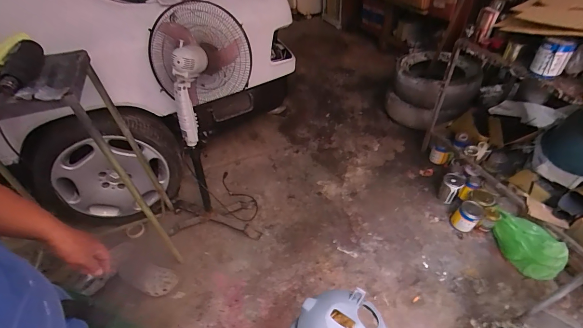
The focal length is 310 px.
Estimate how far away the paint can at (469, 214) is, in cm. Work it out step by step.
Opposite edges: (478, 203), (455, 229)
Real span ≈ 16.8 cm
Span in pixels = √((478 - 455)² + (229 - 203)²) = 35 px
Depth = focal length × real span / span in pixels = 310 × 16.8 / 35 = 148.8 cm
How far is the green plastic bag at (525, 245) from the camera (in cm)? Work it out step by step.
Opposite edges: (493, 225), (562, 270)
Real span ≈ 37.5 cm
Span in pixels = √((562 - 493)² + (270 - 225)²) = 82 px
Depth = focal length × real span / span in pixels = 310 × 37.5 / 82 = 141.8 cm
